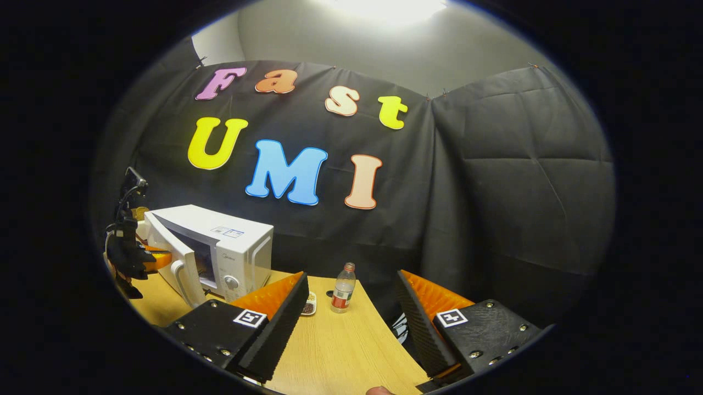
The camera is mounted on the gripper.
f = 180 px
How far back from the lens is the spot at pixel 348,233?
It's about 34.7 in away.
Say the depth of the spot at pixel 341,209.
Looks like 34.3 in.
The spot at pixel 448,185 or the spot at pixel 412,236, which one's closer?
Closer: the spot at pixel 448,185
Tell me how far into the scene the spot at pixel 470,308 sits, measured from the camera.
The camera is 2.5 in from the spot at pixel 470,308.
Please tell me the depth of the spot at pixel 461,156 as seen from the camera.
I'd say 25.7 in.
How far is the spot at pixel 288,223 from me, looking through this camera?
Roughly 31.9 in from the viewpoint.
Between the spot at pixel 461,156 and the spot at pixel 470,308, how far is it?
The distance is about 30.8 in.
